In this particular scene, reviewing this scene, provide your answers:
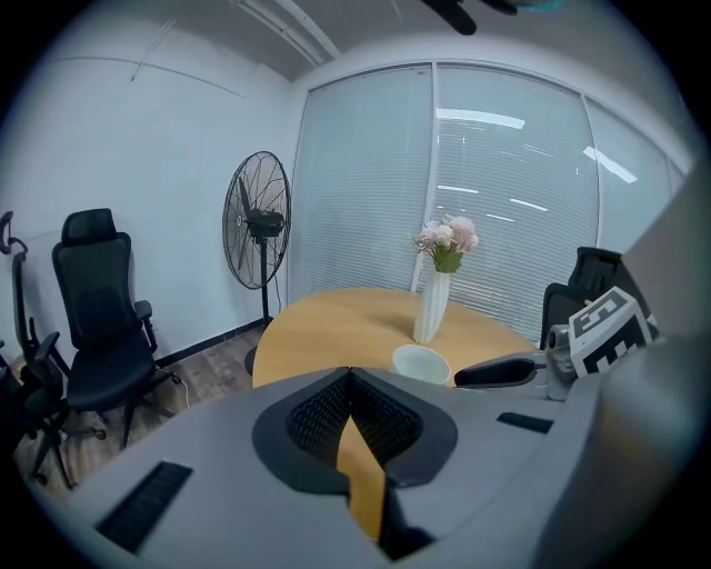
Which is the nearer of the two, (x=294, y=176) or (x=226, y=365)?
(x=226, y=365)

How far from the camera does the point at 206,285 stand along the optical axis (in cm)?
108.5

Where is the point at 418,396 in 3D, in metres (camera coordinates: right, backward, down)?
(0.032, -0.071, 0.055)

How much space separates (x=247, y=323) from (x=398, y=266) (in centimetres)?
154.3

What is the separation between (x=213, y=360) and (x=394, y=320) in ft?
4.785

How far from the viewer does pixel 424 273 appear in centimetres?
97.8

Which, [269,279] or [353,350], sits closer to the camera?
[353,350]

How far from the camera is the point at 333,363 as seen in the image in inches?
13.54

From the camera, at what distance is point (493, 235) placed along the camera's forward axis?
29.63 inches

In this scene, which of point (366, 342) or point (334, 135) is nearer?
point (366, 342)

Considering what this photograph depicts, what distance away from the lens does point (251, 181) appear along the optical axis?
2.713 ft

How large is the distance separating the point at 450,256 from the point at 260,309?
1800mm

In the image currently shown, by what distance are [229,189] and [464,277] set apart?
5.280ft

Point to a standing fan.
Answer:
(257, 228)

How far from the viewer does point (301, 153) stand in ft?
3.901

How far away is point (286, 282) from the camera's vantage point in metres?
1.553

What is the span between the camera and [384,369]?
347mm

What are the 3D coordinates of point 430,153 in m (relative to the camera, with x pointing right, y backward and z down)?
(0.454, -0.800, -0.778)
